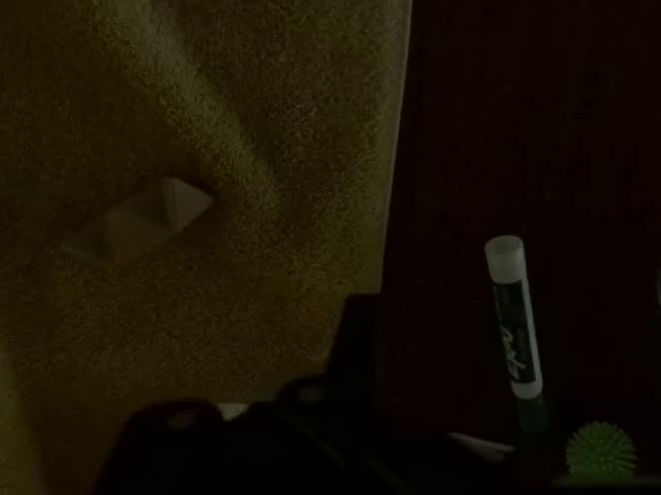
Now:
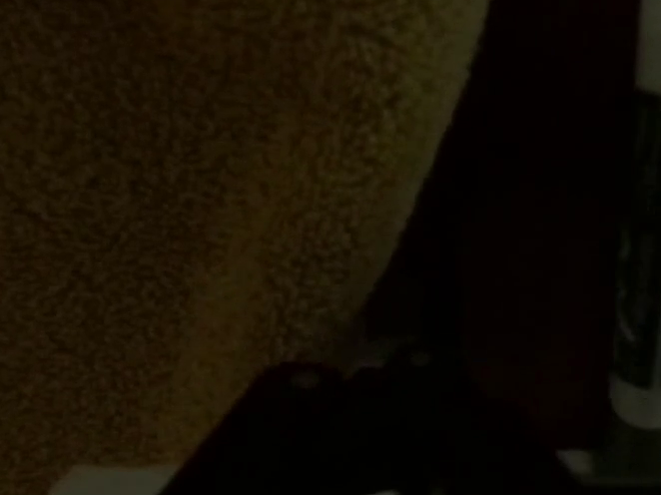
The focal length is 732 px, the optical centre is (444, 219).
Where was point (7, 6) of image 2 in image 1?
[168, 263]
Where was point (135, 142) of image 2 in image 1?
[217, 306]
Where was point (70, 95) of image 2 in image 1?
[191, 291]
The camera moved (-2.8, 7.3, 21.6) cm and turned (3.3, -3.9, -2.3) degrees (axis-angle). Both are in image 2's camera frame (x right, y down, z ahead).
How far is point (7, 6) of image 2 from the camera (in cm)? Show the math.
Same point in image 1: (168, 263)
Lens distortion: small
Without the rotation = (168, 263) rotated by (-3.3, 3.9, 2.3) degrees = (220, 294)
Disparity in y = 294 − 6 = 288 px
Pixels from centre = 294 − 219 = 75 px
Depth = (focal length × move down − pixels from centre × move ahead) ÷ disparity = (732 × 7.3 − 75 × 21.6) ÷ 288 = (5343.6 − 1620) ÷ 288 = 3723.6 ÷ 288 = 12.9 cm
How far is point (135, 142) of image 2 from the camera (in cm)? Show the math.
Same point in image 1: (217, 306)
Lens distortion: small
Without the rotation = (217, 306) rotated by (-3.3, 3.9, 2.3) degrees = (265, 339)
Disparity in y = 339 − 142 = 197 px
Pixels from centre = 339 − 219 = 120 px
Depth = (focal length × move down − pixels from centre × move ahead) ÷ disparity = (732 × 7.3 − 120 × 21.6) ÷ 197 = (5343.6 − 2592) ÷ 197 = 2751.6 ÷ 197 = 14.0 cm
